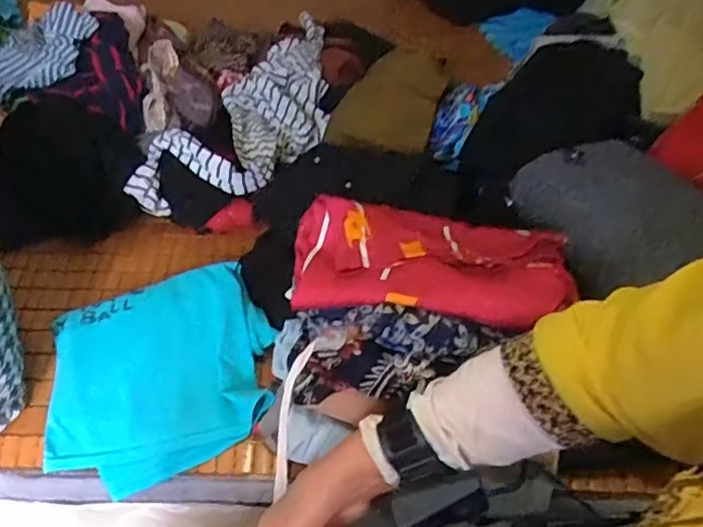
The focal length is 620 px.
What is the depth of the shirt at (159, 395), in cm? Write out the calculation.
Endpoints: (236, 261), (45, 472)
True span: about 31.1 cm
Span in pixels = sqrt((236 - 45)^2 + (472 - 261)^2) = 285 px
Distance = focal length * true span / span in pixels = 620 * 31.1 / 285 = 67.7 cm
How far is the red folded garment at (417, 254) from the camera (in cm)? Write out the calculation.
Endpoints: (294, 254), (575, 280)
True span: about 26.5 cm
Span in pixels = sqrt((575 - 294)^2 + (280 - 254)^2) = 282 px
Distance = focal length * true span / span in pixels = 620 * 26.5 / 282 = 58.3 cm
